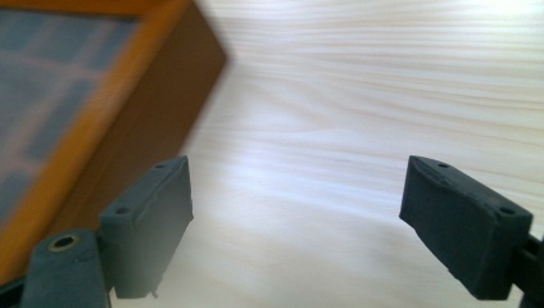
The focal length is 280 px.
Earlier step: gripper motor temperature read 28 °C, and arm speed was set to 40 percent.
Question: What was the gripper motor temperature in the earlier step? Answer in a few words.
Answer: 28 °C

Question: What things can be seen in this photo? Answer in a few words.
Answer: Black gripper fingers, brown wooden-edged object, pale wood-grain surface

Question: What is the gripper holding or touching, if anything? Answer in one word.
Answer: Nothing

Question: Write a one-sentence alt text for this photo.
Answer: An open black gripper hovers over a pale wood-grain surface beside a blurry brown object with a wooden edge.

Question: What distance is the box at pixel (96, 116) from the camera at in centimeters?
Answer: approximately 13.7 centimeters

